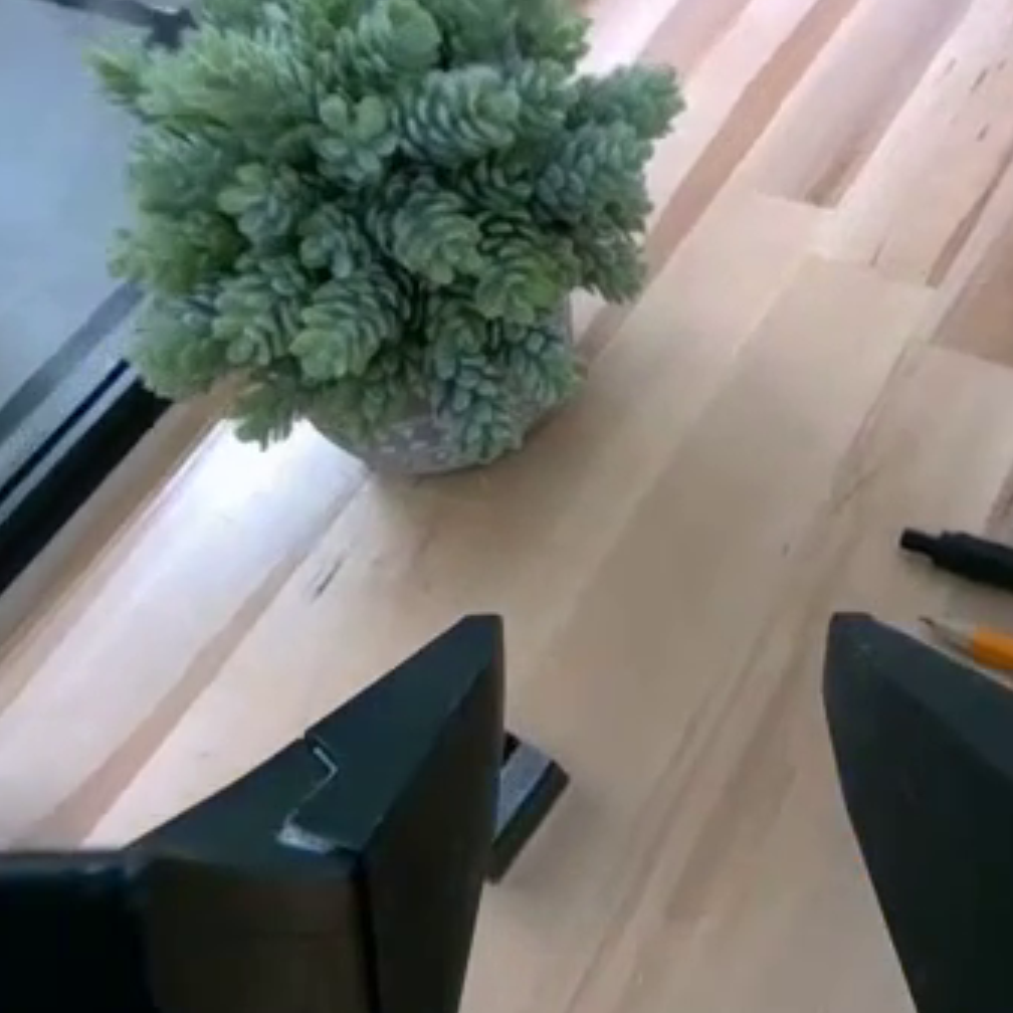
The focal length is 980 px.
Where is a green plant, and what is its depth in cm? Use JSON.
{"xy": [378, 203], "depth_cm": 22.3}
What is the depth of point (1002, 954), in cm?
7.0
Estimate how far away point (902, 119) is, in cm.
35.6
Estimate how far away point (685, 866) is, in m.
0.234
